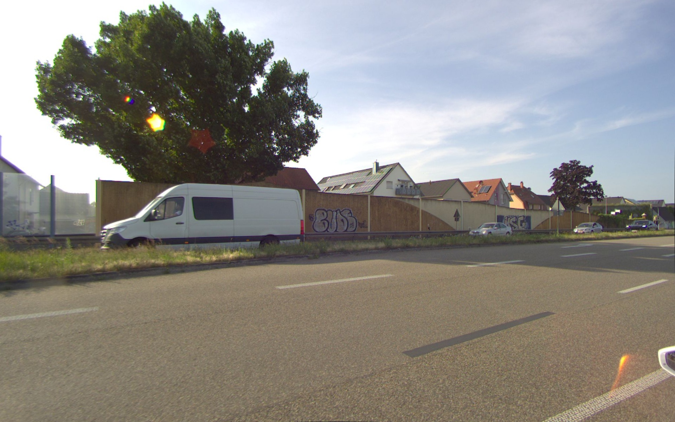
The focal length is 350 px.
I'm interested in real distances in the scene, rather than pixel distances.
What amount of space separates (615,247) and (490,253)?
873 cm

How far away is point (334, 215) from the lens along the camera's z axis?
86.6 ft

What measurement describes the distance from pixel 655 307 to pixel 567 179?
214ft

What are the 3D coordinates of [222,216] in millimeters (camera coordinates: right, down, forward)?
(-4200, 100, 12307)

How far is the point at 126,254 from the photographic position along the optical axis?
27.8ft

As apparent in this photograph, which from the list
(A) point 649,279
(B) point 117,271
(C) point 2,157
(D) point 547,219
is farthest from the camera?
(D) point 547,219

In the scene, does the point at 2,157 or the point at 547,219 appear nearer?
the point at 2,157

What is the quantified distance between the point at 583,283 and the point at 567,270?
1.96 meters

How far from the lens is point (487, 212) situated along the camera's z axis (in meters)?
37.7

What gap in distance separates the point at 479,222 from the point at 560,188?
34.1 metres

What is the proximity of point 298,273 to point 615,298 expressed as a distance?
621cm

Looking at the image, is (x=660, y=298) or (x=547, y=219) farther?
(x=547, y=219)

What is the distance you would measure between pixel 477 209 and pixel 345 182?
3211 cm

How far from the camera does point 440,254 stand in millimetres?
12037

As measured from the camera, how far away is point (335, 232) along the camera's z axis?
80.3ft

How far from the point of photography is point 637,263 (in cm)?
1089

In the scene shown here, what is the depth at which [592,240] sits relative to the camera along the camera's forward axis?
20992mm

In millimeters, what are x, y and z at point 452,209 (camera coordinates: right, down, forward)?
(11139, -415, 34334)

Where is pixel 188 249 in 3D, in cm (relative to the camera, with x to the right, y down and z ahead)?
(-425, 97, 972)

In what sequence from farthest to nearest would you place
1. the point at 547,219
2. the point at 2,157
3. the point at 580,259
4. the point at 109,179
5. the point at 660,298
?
the point at 547,219 → the point at 2,157 → the point at 109,179 → the point at 580,259 → the point at 660,298

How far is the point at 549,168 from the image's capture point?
62.5m

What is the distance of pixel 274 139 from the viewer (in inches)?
978
